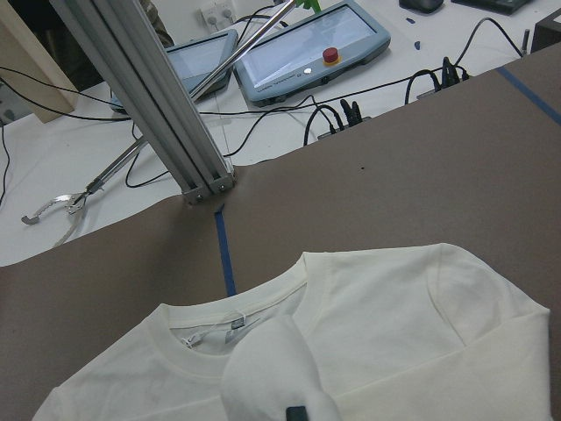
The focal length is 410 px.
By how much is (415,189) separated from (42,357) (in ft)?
1.40

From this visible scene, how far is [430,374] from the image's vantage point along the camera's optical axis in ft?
1.13

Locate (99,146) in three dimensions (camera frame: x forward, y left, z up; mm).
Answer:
(748, 333, 123)

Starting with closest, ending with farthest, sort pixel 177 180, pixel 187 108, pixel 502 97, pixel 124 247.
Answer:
pixel 187 108 → pixel 124 247 → pixel 177 180 → pixel 502 97

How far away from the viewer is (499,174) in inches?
19.51

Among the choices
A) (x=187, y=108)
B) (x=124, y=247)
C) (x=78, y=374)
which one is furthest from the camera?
(x=124, y=247)

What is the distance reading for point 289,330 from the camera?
21.1 centimetres

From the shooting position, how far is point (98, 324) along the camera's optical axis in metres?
0.39

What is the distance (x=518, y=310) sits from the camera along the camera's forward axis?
1.216 ft

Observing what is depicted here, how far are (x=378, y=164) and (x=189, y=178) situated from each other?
0.23m

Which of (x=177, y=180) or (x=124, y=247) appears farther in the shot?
(x=177, y=180)

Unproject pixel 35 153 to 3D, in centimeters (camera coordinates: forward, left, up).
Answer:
(74.0, 44.7, 10.7)

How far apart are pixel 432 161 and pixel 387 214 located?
0.363 feet

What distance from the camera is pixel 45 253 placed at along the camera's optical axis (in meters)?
0.45

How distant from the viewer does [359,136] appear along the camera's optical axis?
55.6cm

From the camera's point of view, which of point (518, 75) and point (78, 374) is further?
point (518, 75)

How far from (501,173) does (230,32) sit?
2.330 ft

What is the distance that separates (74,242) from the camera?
0.46 meters

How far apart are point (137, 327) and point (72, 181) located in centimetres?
40.5

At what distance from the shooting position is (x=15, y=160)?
2.397 ft

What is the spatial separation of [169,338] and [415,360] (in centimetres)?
22.1

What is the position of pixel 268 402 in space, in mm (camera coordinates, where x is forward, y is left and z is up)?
(180, 5, -83)

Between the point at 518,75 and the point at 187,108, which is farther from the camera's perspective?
the point at 518,75
